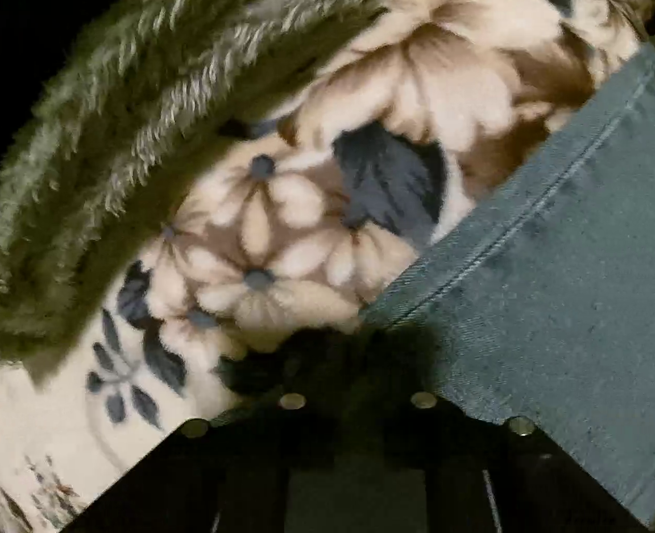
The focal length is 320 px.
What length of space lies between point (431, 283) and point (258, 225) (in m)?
0.063

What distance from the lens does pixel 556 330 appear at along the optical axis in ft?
0.305

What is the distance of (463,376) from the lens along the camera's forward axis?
0.101 meters

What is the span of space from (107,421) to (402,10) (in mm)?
249

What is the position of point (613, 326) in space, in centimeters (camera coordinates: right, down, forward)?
(11.3, 2.6, 8.6)

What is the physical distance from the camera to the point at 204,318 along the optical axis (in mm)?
115

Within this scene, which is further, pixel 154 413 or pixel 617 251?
pixel 154 413

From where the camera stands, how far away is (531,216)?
9.4 cm

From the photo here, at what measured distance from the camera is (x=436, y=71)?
9.8 cm

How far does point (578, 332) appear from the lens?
9.1 centimetres

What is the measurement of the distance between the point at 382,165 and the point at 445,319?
0.187 ft

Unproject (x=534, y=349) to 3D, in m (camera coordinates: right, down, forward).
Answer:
(0.075, 0.031, 0.095)

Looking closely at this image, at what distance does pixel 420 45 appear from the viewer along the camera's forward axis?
0.099m

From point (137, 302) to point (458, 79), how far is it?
161 millimetres

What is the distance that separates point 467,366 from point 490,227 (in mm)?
49

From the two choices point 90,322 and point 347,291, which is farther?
point 90,322

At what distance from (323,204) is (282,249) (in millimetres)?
21

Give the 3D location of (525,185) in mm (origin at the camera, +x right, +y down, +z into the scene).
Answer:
(70, -28, 94)

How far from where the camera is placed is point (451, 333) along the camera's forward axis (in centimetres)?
10.2

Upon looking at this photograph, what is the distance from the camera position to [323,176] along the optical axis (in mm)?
107
